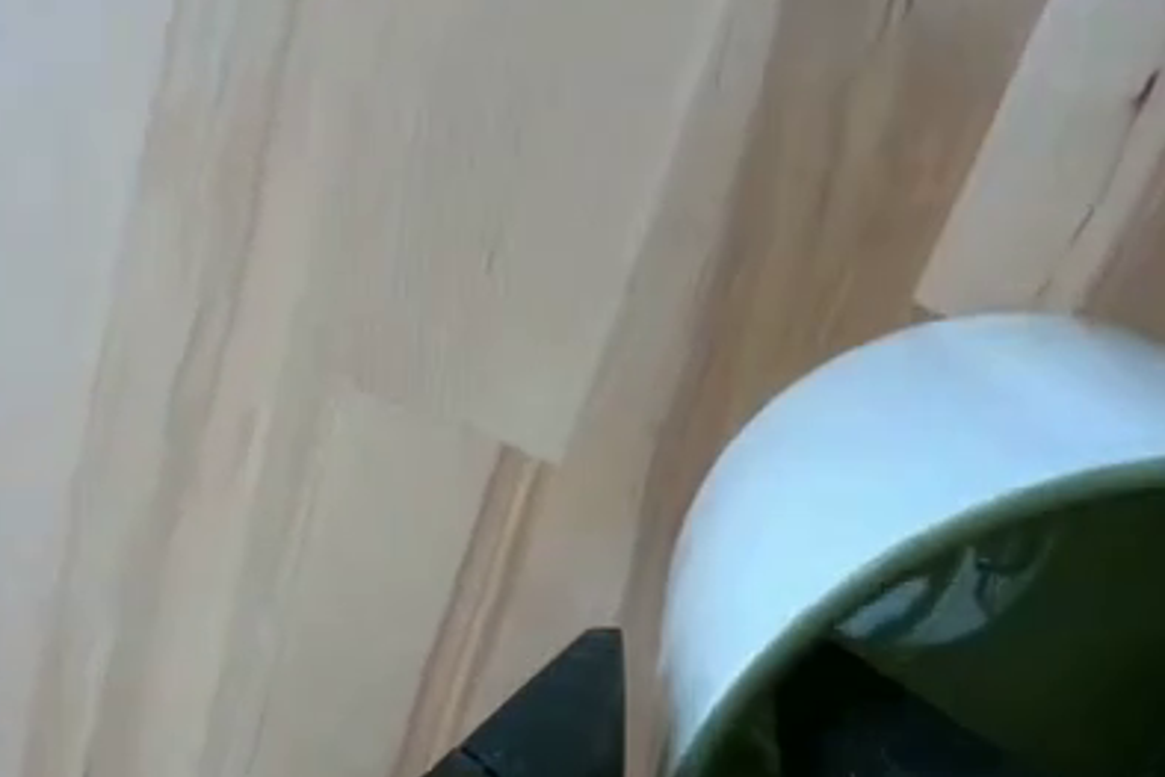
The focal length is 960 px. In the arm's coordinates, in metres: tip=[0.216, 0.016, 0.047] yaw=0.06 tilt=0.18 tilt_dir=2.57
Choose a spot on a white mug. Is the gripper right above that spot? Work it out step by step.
White mug: at (1065, 648)
Where the gripper would land: (716, 674)
Gap right in the image ≈ 0.053 m
Gap up in the image ≈ -0.014 m (measured in the arm's xy plane; from this camera angle, the point appears above the landing spot)
Image right, in the arm's axes = (cos(yaw), sin(yaw)) = (cos(0.06), sin(0.06)) = (0.998, 0.060)
Image up, in the arm's axes = (-sin(yaw), cos(yaw)) = (-0.060, 0.998)
Move = gap right × image right + gap up × image up = 0.053 × (0.998, 0.060) + (-0.014) × (-0.060, 0.998) = (0.054, -0.011) m
New position = tip + move = (0.216, 0.016) + (0.054, -0.011) = (0.270, 0.005) m
Distance to move = √(0.054² + (-0.011)²) = 0.055 m
Lined up (within 0.02 m)? 0.055 ≥ 0.02, so no
